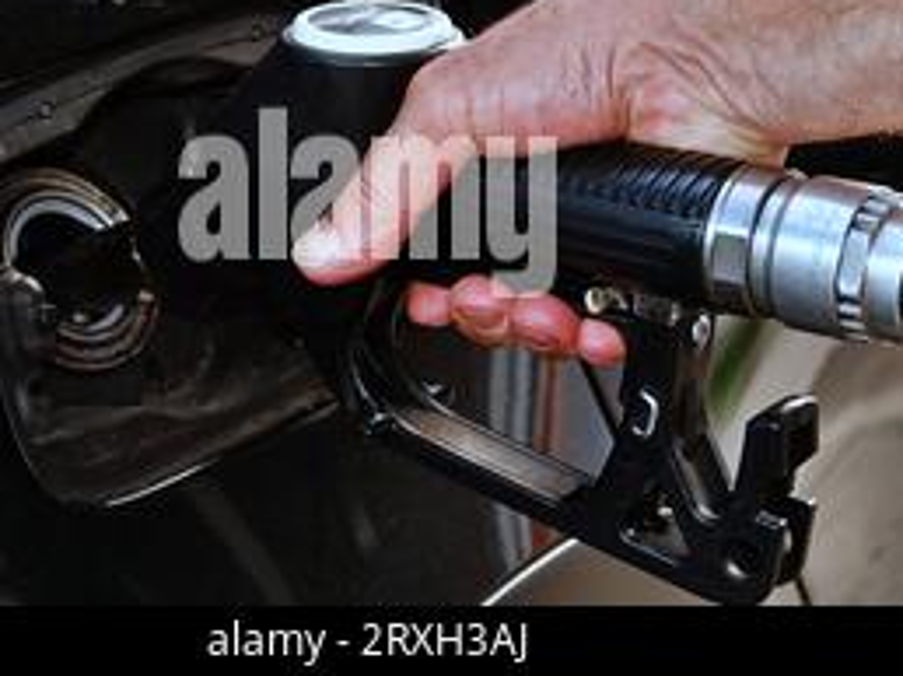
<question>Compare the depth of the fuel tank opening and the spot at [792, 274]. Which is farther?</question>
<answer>fuel tank opening</answer>
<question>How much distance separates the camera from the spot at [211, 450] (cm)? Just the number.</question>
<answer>89</answer>
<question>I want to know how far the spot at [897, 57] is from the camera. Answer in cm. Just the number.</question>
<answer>79</answer>
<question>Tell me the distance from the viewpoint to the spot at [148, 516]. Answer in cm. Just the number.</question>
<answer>88</answer>
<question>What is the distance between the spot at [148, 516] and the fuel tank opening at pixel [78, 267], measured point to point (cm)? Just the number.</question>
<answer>8</answer>
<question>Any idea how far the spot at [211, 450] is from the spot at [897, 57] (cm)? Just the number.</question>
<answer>25</answer>
